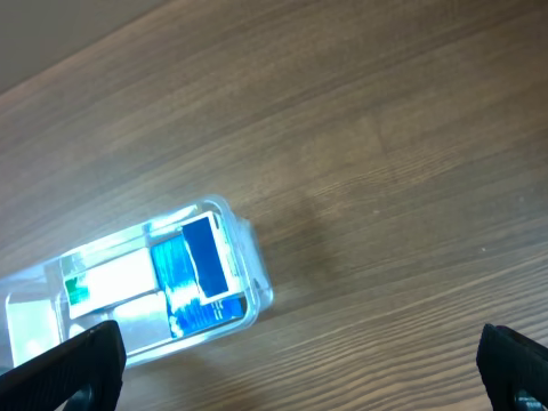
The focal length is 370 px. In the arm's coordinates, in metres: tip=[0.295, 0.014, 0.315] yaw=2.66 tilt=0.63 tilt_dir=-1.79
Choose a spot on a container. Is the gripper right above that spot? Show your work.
Container: pixel (170, 277)
Going straight down, the gripper lands at: (366, 286)
Error right in the picture: about -0.219 m
Error up in the picture: about 0.007 m
Picture right, in the arm's axes = (cos(yaw), sin(yaw)) = (cos(2.66), sin(2.66)) = (-0.886, 0.463)
Picture up, in the arm's axes = (-sin(yaw), cos(yaw)) = (-0.463, -0.886)
Move = error right * picture right + error up * picture up = -0.219 * (-0.886, 0.463) + 0.007 * (-0.463, -0.886) = (0.191, -0.108) m
Goal = tip + move = (0.295, 0.014) + (0.191, -0.108) = (0.486, -0.094) m
Length of the move = sqrt(0.191^2 + (-0.108)^2) = 0.219 m
Lined up (within 0.02 m)? 0.219 >= 0.02, so no
